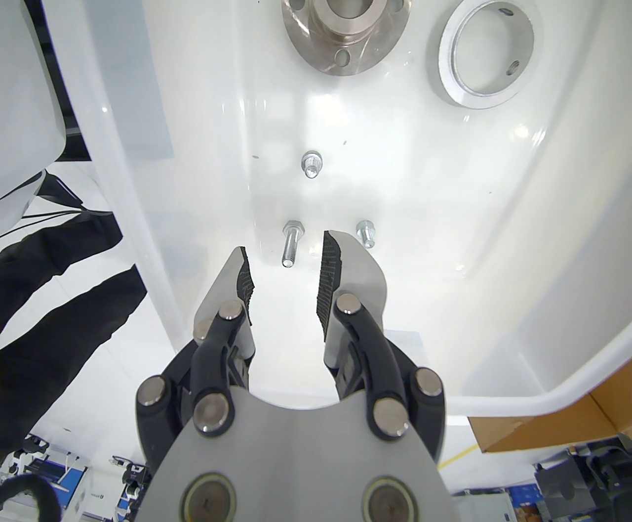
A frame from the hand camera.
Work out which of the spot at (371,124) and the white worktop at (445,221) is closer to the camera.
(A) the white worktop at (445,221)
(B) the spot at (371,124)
B
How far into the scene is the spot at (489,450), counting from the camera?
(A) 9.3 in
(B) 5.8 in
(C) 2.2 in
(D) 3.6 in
A
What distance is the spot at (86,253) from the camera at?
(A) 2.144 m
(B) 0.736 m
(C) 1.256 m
B
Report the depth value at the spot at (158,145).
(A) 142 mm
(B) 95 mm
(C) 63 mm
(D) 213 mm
A
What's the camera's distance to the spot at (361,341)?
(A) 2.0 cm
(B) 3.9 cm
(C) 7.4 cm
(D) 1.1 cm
C
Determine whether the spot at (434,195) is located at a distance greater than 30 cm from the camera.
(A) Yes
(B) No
B
